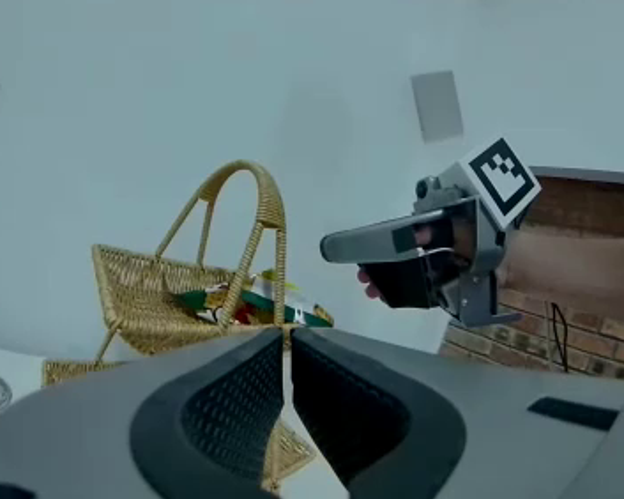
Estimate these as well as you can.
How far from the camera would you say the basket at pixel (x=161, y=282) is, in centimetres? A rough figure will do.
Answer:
~27 centimetres
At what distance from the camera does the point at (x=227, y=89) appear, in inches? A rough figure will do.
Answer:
~16 inches
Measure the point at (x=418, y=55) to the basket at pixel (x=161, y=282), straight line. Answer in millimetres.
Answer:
~977 millimetres
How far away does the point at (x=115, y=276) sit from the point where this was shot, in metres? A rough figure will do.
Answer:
~0.23 metres
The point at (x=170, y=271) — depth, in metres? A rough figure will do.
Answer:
~0.28 metres
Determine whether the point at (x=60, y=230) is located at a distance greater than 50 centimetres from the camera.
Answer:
no
